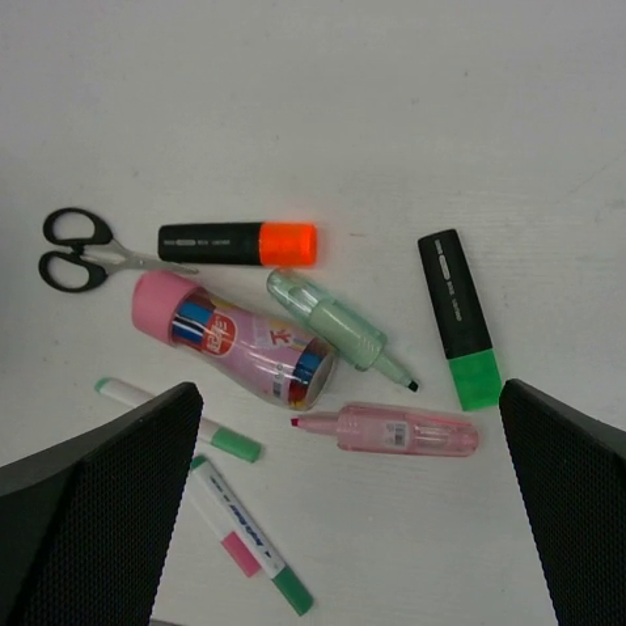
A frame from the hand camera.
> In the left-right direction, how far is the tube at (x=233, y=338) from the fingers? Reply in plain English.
Laterally, the tube at (x=233, y=338) lies away from the gripper tips by 68mm to the left.
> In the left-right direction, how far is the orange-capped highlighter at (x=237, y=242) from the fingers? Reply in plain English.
Laterally, the orange-capped highlighter at (x=237, y=242) lies away from the gripper tips by 71mm to the left.
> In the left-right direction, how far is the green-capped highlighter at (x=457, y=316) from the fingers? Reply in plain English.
Laterally, the green-capped highlighter at (x=457, y=316) lies away from the gripper tips by 60mm to the right.
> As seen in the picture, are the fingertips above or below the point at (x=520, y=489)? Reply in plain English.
The fingertips appear above the point at (x=520, y=489) in the picture.
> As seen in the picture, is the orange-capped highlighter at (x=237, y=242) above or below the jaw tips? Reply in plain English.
The orange-capped highlighter at (x=237, y=242) appears above the jaw tips in the picture.
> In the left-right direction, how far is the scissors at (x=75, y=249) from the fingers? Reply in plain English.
Laterally, the scissors at (x=75, y=249) lies away from the gripper tips by 192mm to the left.
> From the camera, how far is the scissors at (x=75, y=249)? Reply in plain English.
Relative to the camera, the scissors at (x=75, y=249) sits at a depth of 354mm.
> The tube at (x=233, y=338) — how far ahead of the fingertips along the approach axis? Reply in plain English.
To be level with the tube at (x=233, y=338), the gripper must still advance 98mm.
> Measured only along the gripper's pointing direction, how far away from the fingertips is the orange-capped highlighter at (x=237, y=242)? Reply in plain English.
For the fingertips to be even with the orange-capped highlighter at (x=237, y=242), the arm must advance 159mm.
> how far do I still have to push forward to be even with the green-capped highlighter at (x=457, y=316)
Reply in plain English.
The approach-axis offset between the TCP and the green-capped highlighter at (x=457, y=316) is 109mm.
